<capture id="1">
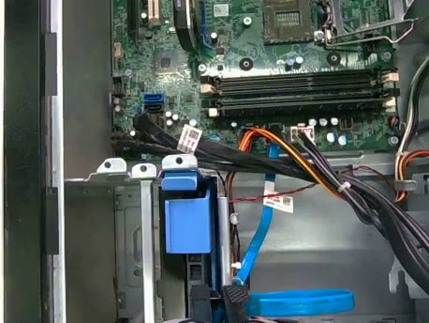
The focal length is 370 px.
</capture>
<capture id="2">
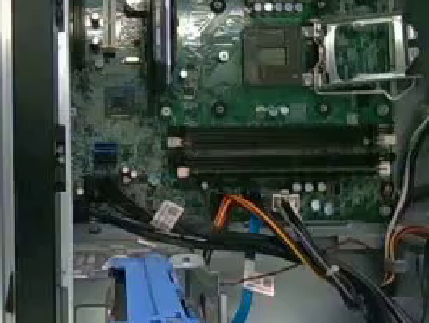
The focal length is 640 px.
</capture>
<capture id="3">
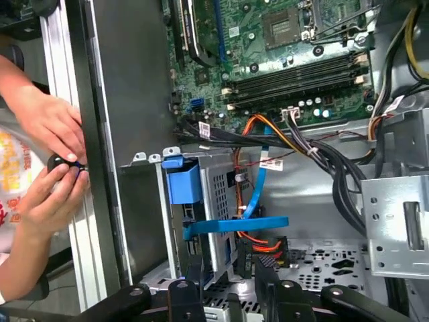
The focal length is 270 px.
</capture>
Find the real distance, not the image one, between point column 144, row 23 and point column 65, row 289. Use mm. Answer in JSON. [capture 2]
{"estimate_mm": 226}
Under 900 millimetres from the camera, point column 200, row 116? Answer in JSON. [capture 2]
{"estimate": true}
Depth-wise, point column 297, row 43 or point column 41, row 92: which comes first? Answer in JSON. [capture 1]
{"estimate": "point column 41, row 92"}
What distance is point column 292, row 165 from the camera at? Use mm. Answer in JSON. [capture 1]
{"estimate_mm": 272}
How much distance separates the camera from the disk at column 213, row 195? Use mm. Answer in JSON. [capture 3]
{"estimate_mm": 238}
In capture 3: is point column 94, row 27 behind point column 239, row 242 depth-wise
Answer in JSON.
{"estimate": true}
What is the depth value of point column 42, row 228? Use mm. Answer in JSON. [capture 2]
{"estimate_mm": 288}
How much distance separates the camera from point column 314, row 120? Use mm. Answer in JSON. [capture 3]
{"estimate_mm": 302}
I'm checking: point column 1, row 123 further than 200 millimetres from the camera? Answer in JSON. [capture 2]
{"estimate": true}
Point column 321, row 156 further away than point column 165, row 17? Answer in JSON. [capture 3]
{"estimate": false}
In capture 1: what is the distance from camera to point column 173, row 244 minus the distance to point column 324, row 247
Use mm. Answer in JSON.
{"estimate_mm": -152}
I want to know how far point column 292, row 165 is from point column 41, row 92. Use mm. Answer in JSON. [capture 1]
{"estimate_mm": 174}
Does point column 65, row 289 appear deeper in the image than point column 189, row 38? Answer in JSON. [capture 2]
{"estimate": false}
